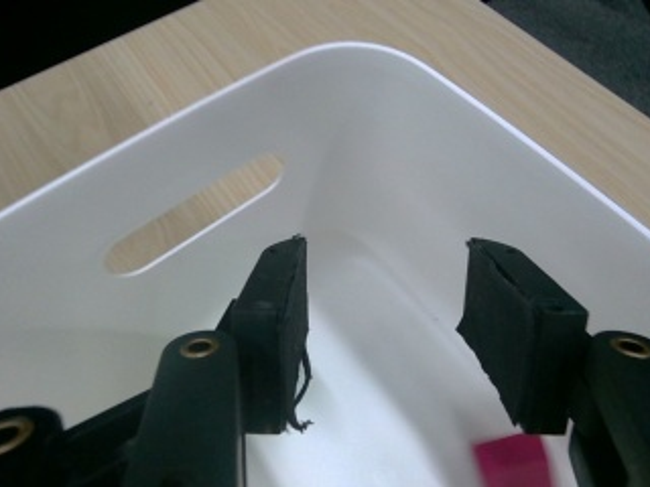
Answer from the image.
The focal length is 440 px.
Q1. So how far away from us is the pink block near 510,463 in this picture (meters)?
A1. Around 0.217 m

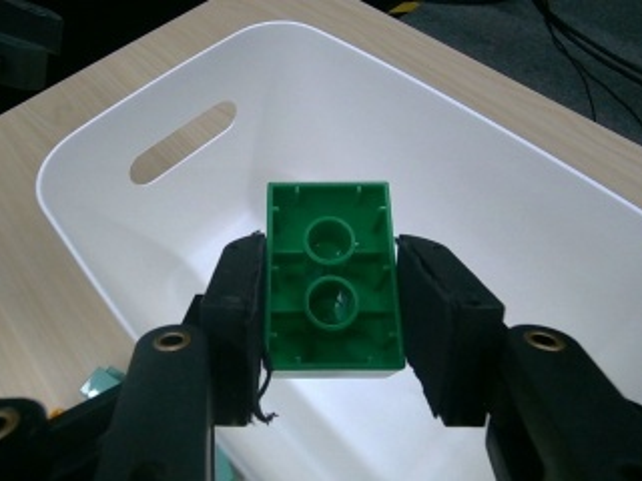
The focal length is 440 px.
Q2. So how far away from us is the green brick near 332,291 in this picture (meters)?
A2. Around 0.098 m

